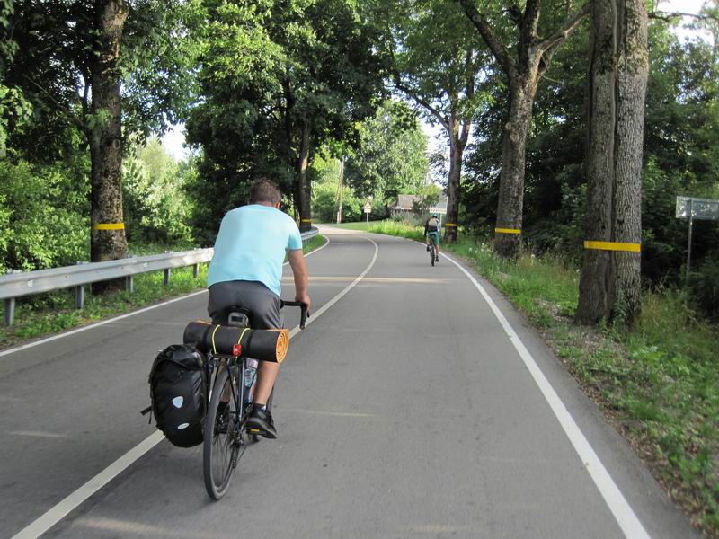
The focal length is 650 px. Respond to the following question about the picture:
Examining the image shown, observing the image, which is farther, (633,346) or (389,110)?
(389,110)

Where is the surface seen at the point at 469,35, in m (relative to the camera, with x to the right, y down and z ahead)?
(4.38, -9.32, 25.73)

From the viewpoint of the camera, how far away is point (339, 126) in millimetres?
35688

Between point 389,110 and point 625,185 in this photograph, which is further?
point 389,110

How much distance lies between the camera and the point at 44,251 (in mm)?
14773

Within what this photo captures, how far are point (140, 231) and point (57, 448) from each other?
2874 cm

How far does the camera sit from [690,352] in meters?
8.41

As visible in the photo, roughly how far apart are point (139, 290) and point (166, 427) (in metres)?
9.90

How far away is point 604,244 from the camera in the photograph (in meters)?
9.41

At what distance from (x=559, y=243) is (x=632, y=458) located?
66.4 feet

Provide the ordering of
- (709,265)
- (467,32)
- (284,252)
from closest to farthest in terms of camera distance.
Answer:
(284,252) → (709,265) → (467,32)

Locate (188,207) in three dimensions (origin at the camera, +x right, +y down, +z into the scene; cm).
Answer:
(-919, -335, 3469)

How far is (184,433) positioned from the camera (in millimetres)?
3564

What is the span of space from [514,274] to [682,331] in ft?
26.5

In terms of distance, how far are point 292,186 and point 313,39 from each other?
793 cm

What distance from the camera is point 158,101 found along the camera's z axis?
533 inches

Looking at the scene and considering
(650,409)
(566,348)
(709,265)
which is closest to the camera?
(650,409)

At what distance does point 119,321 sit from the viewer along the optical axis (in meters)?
9.95

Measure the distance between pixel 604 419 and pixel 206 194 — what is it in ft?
110

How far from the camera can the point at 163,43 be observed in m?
13.3

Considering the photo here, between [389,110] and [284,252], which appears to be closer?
[284,252]

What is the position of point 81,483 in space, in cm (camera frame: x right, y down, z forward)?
(-168, 130, 391)

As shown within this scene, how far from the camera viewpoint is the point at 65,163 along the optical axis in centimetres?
1697
